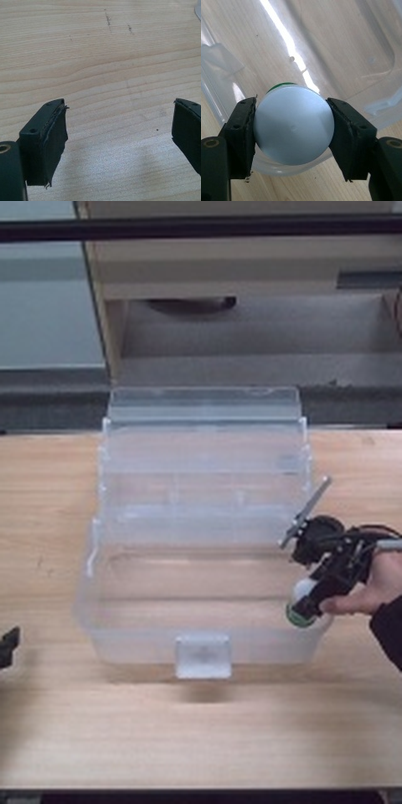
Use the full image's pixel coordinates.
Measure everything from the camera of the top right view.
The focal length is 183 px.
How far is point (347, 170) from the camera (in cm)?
7.5
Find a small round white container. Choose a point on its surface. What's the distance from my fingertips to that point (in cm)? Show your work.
Where the fingertips would meet: at (289, 110), depth ≈ 11.2 cm
Small round white container: at (292, 126), depth ≈ 8.4 cm
Ahead = object depth - fingertip depth = 8.4 - 11.2 = -2.8 cm
Right of the fingertips ≈ -0.1 cm
Down from the fingertips ≈ 0.5 cm
Straight-line distance = √(ahead² + right² + down²) = √((-2.8)² + (-0.1)² + 0.5²) = 2.8 cm
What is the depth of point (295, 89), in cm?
8.6
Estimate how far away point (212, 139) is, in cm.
7.1
